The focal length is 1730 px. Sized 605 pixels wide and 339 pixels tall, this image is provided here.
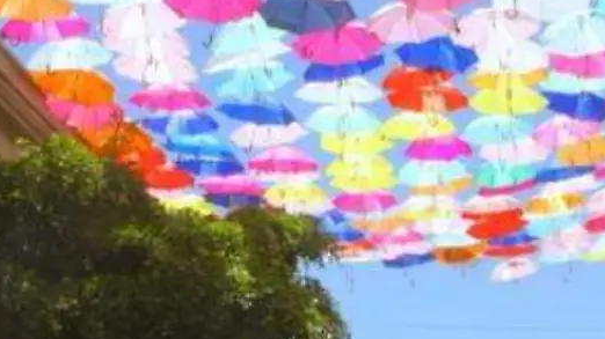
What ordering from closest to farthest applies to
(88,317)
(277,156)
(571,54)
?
(88,317) < (571,54) < (277,156)

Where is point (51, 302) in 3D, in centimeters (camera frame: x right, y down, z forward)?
(-139, 74, 969)

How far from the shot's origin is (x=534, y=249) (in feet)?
61.6

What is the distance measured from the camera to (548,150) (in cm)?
1566

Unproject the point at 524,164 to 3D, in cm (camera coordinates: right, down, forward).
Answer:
(205, -4, 1598)

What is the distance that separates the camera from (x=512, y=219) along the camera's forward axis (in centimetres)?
1761

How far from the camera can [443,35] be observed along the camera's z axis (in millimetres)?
13125

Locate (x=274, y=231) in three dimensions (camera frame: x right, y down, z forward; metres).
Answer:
(-0.18, 0.39, 10.81)

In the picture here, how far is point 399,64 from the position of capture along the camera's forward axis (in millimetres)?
13875

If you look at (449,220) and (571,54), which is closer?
(571,54)

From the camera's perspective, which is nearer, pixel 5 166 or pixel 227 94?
pixel 5 166

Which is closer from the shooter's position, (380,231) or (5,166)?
(5,166)

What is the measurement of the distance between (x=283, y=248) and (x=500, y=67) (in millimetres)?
3577

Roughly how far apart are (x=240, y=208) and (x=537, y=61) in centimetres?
341

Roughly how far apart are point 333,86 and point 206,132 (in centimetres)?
157

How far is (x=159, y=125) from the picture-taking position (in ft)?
50.4

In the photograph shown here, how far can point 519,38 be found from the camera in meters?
13.3

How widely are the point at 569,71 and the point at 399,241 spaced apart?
16.3 ft

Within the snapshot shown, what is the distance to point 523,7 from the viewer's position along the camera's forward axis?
12.8 meters

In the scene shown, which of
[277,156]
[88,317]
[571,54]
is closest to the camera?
[88,317]

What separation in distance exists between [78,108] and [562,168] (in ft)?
14.9

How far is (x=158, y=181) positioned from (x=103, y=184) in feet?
20.4

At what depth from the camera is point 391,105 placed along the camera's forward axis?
14596mm
